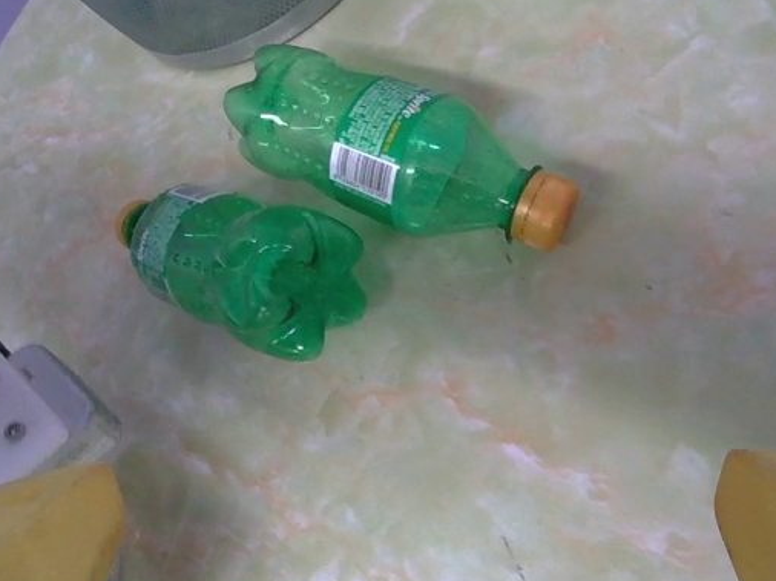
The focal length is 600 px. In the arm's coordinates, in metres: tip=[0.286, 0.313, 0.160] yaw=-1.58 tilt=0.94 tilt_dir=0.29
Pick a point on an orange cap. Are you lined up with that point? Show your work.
Orange cap: pixel (549, 198)
Spot straight below the gripper: (572, 514)
Offset right in the picture ≈ 0.013 m (measured parallel to the ground, though from here the point appears left of the landing spot)
Offset up in the picture ≈ 0.108 m
Picture right, in the arm's axes = (cos(yaw), sin(yaw)) = (cos(-1.58), sin(-1.58)) = (-0.009, -1.000)
Picture up, in the arm's axes = (-sin(yaw), cos(yaw)) = (1.000, -0.009)
Move = offset right × picture right + offset up × picture up = 0.013 × (-0.009, -1.000) + 0.108 × (1.000, -0.009) = (0.108, -0.014) m
Target = tip + move = (0.286, 0.313) + (0.108, -0.014) = (0.394, 0.299) m
Length of the move = √(0.108² + (-0.014)²) = 0.109 m
Lined up (within 0.02 m)? 0.109 ≥ 0.02, so no
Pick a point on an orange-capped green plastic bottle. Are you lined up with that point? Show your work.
Orange-capped green plastic bottle: pixel (390, 146)
Spot straight below the gripper: (572, 514)
Offset right in the picture ≈ -0.041 m
Offset up in the picture ≈ 0.131 m
Picture right, in the arm's axes = (cos(yaw), sin(yaw)) = (cos(-1.58), sin(-1.58)) = (-0.009, -1.000)
Picture up, in the arm's axes = (-sin(yaw), cos(yaw)) = (1.000, -0.009)
Move = offset right × picture right + offset up × picture up = -0.041 × (-0.009, -1.000) + 0.131 × (1.000, -0.009) = (0.131, 0.040) m
Target = tip + move = (0.286, 0.313) + (0.131, 0.040) = (0.417, 0.353) m
Length of the move = √(0.131² + 0.040²) = 0.137 m
Lined up (within 0.02 m)? 0.137 ≥ 0.02, so no
